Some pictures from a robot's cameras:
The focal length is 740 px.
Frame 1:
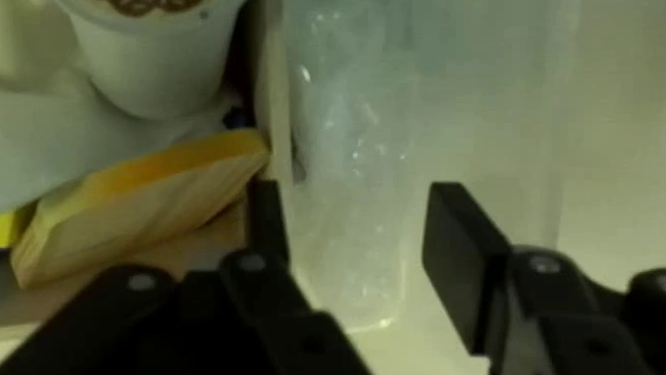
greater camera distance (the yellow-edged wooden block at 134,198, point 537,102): point 537,102
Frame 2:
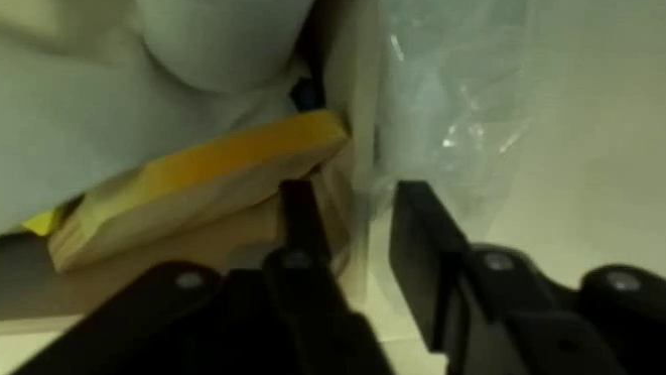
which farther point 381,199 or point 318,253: point 381,199
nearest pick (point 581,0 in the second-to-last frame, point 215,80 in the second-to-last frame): point 215,80 in the second-to-last frame
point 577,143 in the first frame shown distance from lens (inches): 11.0
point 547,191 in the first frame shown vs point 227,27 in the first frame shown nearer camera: point 227,27 in the first frame shown
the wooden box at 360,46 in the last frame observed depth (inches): 5.9
